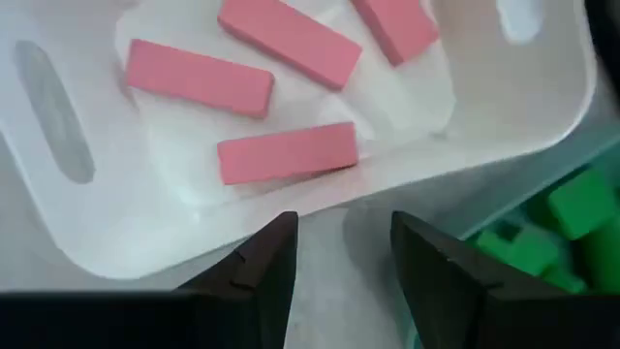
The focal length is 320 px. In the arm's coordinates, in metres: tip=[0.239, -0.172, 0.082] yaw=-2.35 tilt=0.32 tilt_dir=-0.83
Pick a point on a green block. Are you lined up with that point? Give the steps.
Green block: at (582, 204)
Spot straight below the gripper: (324, 201)
Gap right in the image ~ 0.149 m
Gap up in the image ~ 0.000 m
Image right, in the arm's axes = (cos(yaw), sin(yaw)) = (cos(-2.35), sin(-2.35)) = (-0.703, -0.711)
Image up, in the arm's axes = (-sin(yaw), cos(yaw)) = (0.711, -0.703)
Move = gap right * image right + gap up * image up = 0.149 * (-0.703, -0.711) + 0.000 * (0.711, -0.703) = (-0.105, -0.106) m
Goal = tip + move = (0.239, -0.172) + (-0.105, -0.106) = (0.134, -0.278) m
Distance to move = sqrt((-0.105)**2 + (-0.106)**2) = 0.149 m
Lined up (within 0.02 m)? 0.149 >= 0.02, so no
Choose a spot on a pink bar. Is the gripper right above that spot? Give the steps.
Pink bar: at (265, 23)
Spot straight below the gripper: (324, 201)
Gap right in the image ~ -0.033 m
Gap up in the image ~ 0.098 m
Image right, in the arm's axes = (cos(yaw), sin(yaw)) = (cos(-2.35), sin(-2.35)) = (-0.703, -0.711)
Image up, in the arm's axes = (-sin(yaw), cos(yaw)) = (0.711, -0.703)
Move = gap right * image right + gap up * image up = -0.033 * (-0.703, -0.711) + 0.098 * (0.711, -0.703) = (0.093, -0.045) m
Goal = tip + move = (0.239, -0.172) + (0.093, -0.045) = (0.332, -0.217) m
Distance to move = sqrt(0.093**2 + (-0.045)**2) = 0.103 m
Lined up (within 0.02 m)? 0.103 >= 0.02, so no
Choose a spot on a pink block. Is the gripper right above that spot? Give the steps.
Pink block: at (170, 72)
Spot straight below the gripper: (324, 201)
Gap right in the image ~ -0.087 m
Gap up in the image ~ 0.073 m
Image right, in the arm's axes = (cos(yaw), sin(yaw)) = (cos(-2.35), sin(-2.35)) = (-0.703, -0.711)
Image up, in the arm's axes = (-sin(yaw), cos(yaw)) = (0.711, -0.703)
Move = gap right * image right + gap up * image up = -0.087 * (-0.703, -0.711) + 0.073 * (0.711, -0.703) = (0.113, 0.011) m
Goal = tip + move = (0.239, -0.172) + (0.113, 0.011) = (0.352, -0.161) m
Distance to move = sqrt(0.113**2 + 0.011**2) = 0.114 m
Lined up (within 0.02 m)? 0.114 >= 0.02, so no
